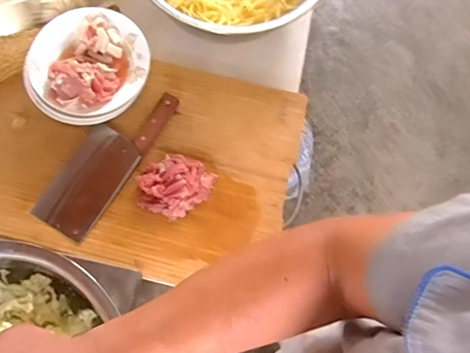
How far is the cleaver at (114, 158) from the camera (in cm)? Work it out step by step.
Opposite edges: (167, 92), (61, 232)
Physical size ≈ 29.4 cm
Size in the image = sqrt((167 - 61)^2 + (232 - 92)^2) = 176 px
Focal length ≈ 420 px
Distance = focal length * physical size / size in the image = 420 * 29.4 / 176 = 70.2 cm
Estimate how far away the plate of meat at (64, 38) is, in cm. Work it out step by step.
Opposite edges: (23, 66), (150, 66)
Physical size ≈ 21.6 cm
Size in the image = 150 - 23 = 127 px
Distance = focal length * physical size / size in the image = 420 * 21.6 / 127 = 71.4 cm
